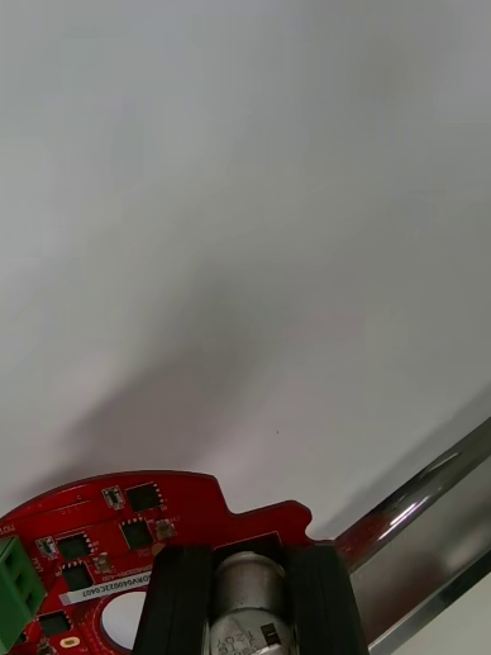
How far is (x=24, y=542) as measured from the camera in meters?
0.114

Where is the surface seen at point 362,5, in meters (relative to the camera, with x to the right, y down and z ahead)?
(0.027, -0.073, 0.112)

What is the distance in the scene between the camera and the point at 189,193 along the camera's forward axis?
119 millimetres

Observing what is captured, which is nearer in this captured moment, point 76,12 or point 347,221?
point 76,12

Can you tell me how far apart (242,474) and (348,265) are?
0.233 ft

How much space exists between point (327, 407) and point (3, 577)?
9.4 cm

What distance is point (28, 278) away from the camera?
0.117 metres

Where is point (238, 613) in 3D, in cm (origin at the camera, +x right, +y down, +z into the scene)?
(-0.1, 5.7, 9.9)

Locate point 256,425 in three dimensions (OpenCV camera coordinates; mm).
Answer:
(3, 29, 148)

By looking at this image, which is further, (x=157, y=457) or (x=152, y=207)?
(x=157, y=457)

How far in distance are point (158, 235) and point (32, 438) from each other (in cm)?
6.4

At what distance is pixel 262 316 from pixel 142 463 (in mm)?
55

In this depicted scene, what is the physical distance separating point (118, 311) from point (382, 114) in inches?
3.23

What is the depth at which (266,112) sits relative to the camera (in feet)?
0.380

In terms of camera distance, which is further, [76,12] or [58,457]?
[58,457]

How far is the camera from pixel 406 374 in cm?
15.5

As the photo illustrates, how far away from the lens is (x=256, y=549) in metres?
0.114

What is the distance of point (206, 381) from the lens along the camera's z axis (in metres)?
0.139

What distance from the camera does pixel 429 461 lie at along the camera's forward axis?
172 millimetres

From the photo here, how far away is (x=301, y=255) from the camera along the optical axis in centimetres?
13.1

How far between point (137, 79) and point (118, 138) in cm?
1.3
